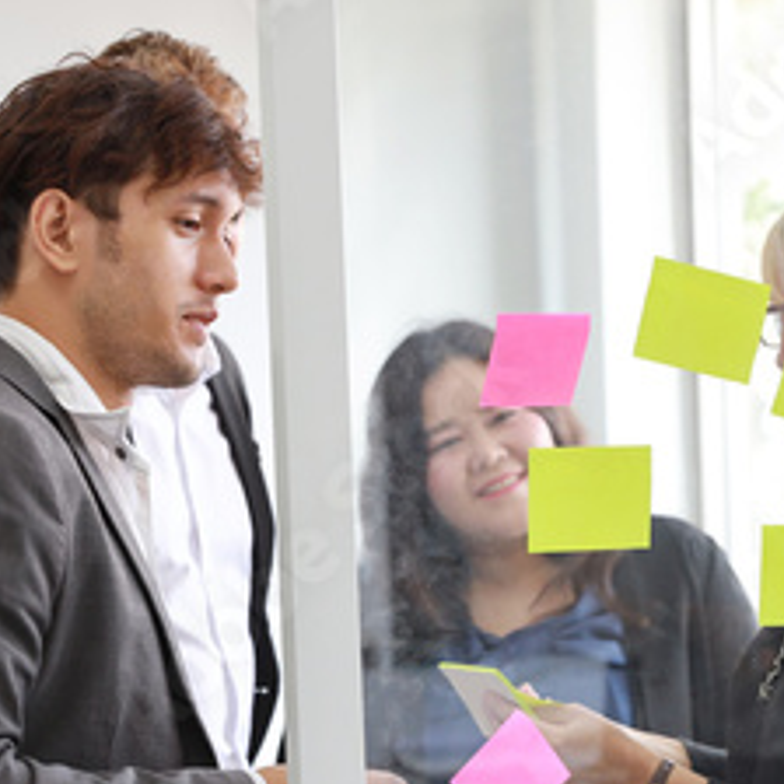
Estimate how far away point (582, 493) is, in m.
1.349
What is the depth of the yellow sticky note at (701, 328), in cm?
137.7
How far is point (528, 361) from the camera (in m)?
1.328
